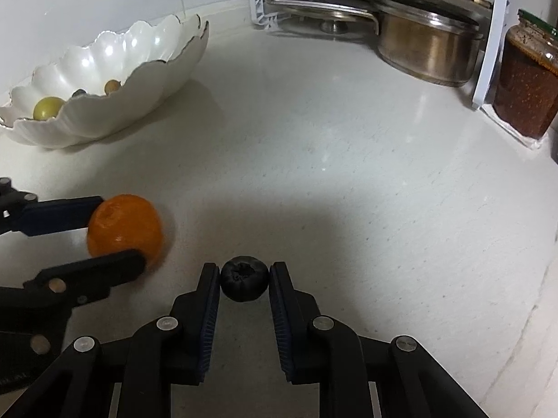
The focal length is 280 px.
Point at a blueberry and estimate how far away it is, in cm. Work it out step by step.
Position in the image: (243, 275)
Opposite edges: (244, 255), (244, 301)
Apparent span = 301 - 255 = 46 px
Physical span ~ 2.1 cm
Distance = focal length * physical span / apparent span = 280 * 2.1 / 46 = 12.8 cm
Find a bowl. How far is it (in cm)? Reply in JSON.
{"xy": [140, 54], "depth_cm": 36.3}
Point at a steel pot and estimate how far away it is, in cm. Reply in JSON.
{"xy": [429, 42], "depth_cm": 24.5}
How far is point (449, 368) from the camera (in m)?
0.093
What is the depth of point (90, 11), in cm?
33.0
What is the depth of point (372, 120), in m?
0.232
